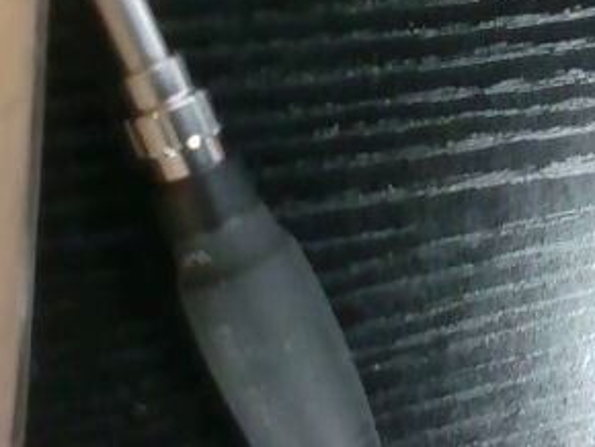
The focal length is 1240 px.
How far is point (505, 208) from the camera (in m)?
0.218
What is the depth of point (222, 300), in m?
0.190
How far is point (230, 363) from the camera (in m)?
0.192
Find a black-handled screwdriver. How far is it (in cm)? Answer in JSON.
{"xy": [271, 374], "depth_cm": 19.2}
